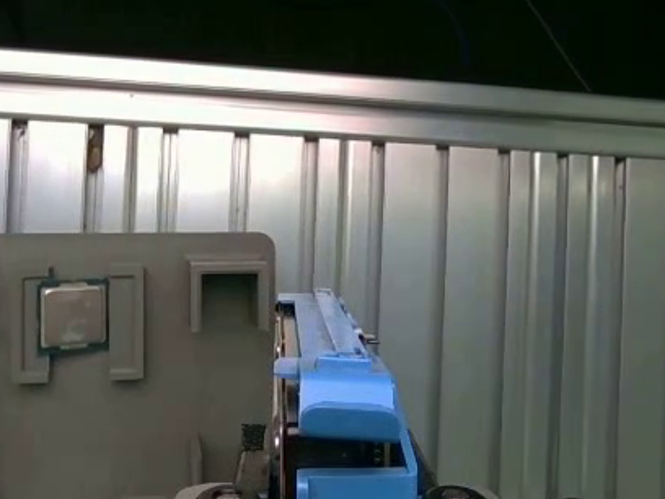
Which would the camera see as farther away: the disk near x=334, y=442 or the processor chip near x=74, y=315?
the processor chip
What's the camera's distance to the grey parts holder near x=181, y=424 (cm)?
34.8 cm
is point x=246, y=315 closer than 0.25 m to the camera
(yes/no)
no
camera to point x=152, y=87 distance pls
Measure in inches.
13.6 in
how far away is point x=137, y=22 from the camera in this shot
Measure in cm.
112.8 cm
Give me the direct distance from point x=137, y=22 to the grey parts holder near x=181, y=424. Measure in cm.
96.9 cm
